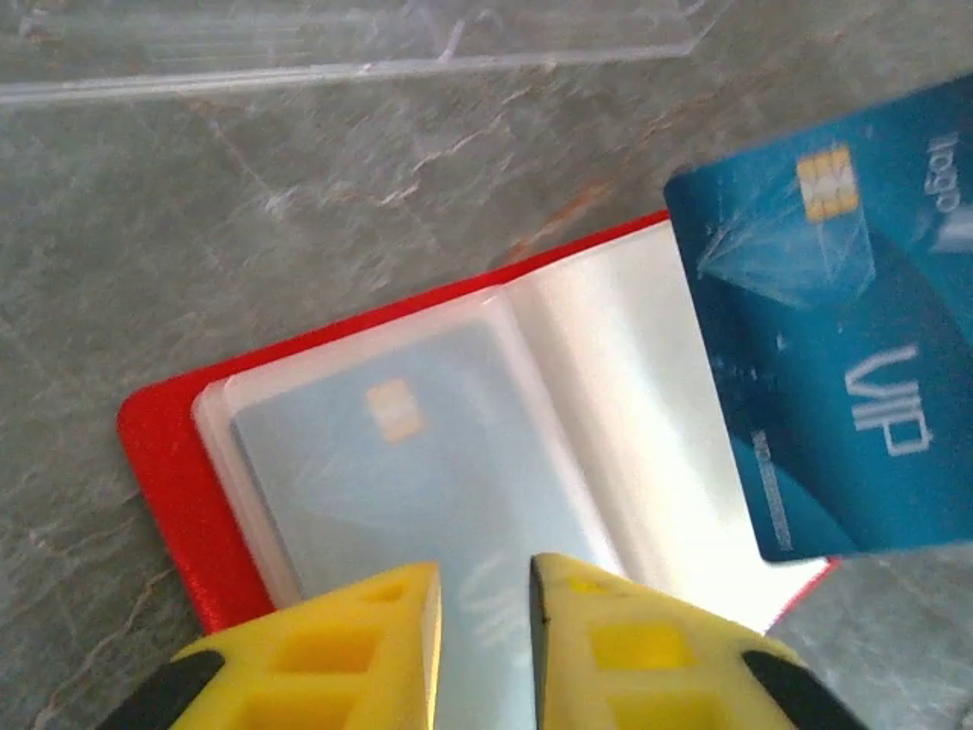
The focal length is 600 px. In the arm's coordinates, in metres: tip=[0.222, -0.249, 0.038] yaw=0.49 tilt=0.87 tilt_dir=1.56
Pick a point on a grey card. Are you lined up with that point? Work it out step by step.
Grey card: at (388, 457)
Where the gripper would land if it went straight down: (419, 578)
Offset right in the image ≈ -0.011 m
Offset up in the image ≈ 0.022 m
Image right, in the arm's axes = (cos(yaw), sin(yaw)) = (cos(0.49), sin(0.49)) = (0.882, 0.471)
Image up, in the arm's axes = (-sin(yaw), cos(yaw)) = (-0.471, 0.882)
Move = offset right × image right + offset up × image up = -0.011 × (0.882, 0.471) + 0.022 × (-0.471, 0.882) = (-0.020, 0.014) m
New position = tip + move = (0.222, -0.249) + (-0.020, 0.014) = (0.202, -0.235) m
Length of the move = √((-0.020)² + 0.014²) = 0.024 m
Lined up (within 0.02 m)? 0.024 ≥ 0.02, so no
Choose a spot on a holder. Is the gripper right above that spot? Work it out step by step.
Holder: at (608, 396)
Where the gripper would land if it went straight down: (419, 578)
Offset right in the image ≈ 0.039 m
Offset up in the image ≈ 0.038 m
Image right, in the arm's axes = (cos(yaw), sin(yaw)) = (cos(0.49), sin(0.49)) = (0.882, 0.471)
Image up, in the arm's axes = (-sin(yaw), cos(yaw)) = (-0.471, 0.882)
Move = offset right × image right + offset up × image up = 0.039 × (0.882, 0.471) + 0.038 × (-0.471, 0.882) = (0.017, 0.052) m
New position = tip + move = (0.222, -0.249) + (0.017, 0.052) = (0.239, -0.197) m
Length of the move = √(0.017² + 0.052²) = 0.055 m
Lined up (within 0.02 m)? 0.055 ≥ 0.02, so no
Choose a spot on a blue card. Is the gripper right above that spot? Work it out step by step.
Blue card: at (836, 350)
Where the gripper would land if it went straight down: (419, 578)
Offset right in the image ≈ 0.061 m
Offset up in the image ≈ 0.041 m
Image right, in the arm's axes = (cos(yaw), sin(yaw)) = (cos(0.49), sin(0.49)) = (0.882, 0.471)
Image up, in the arm's axes = (-sin(yaw), cos(yaw)) = (-0.471, 0.882)
Move = offset right × image right + offset up × image up = 0.061 × (0.882, 0.471) + 0.041 × (-0.471, 0.882) = (0.034, 0.065) m
New position = tip + move = (0.222, -0.249) + (0.034, 0.065) = (0.256, -0.184) m
Length of the move = √(0.034² + 0.065²) = 0.073 m
Lined up (within 0.02 m)? 0.073 ≥ 0.02, so no
